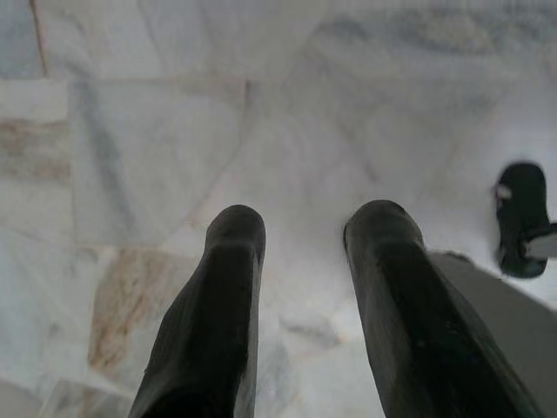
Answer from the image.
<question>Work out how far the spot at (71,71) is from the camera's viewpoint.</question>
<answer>62.1 cm.</answer>
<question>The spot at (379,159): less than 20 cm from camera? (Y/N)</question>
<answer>N.</answer>
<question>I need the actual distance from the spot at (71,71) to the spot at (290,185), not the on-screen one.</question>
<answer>44.0 cm.</answer>
